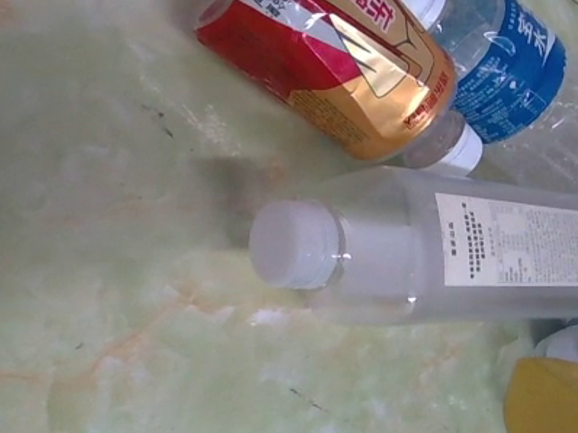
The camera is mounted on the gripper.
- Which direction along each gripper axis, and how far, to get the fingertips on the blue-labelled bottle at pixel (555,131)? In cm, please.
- Shift 16 centimeters right, 4 centimeters down and 18 centimeters forward.
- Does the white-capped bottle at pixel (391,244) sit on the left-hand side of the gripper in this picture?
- No
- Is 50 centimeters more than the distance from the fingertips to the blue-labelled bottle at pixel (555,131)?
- Yes
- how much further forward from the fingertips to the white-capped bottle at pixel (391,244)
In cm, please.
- Around 9 centimeters to go.
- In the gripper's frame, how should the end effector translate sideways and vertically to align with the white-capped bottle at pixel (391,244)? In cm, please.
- Aligning the claw with the white-capped bottle at pixel (391,244) in the gripper's own frame takes 6 centimeters right and 4 centimeters down.
